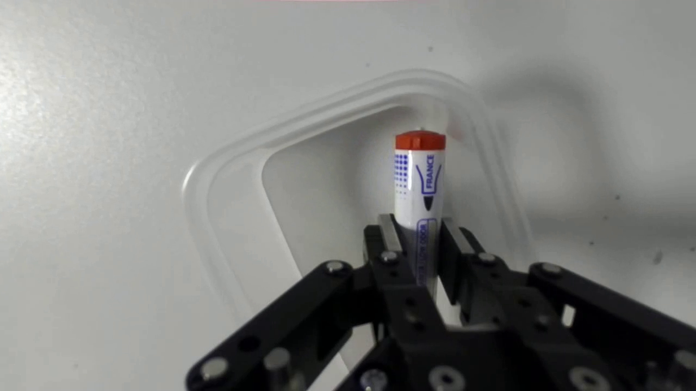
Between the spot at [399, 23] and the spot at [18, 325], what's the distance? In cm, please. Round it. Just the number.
25
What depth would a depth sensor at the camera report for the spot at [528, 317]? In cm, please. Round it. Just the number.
9
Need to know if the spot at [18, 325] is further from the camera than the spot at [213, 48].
yes
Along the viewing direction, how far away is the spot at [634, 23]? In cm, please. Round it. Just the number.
17
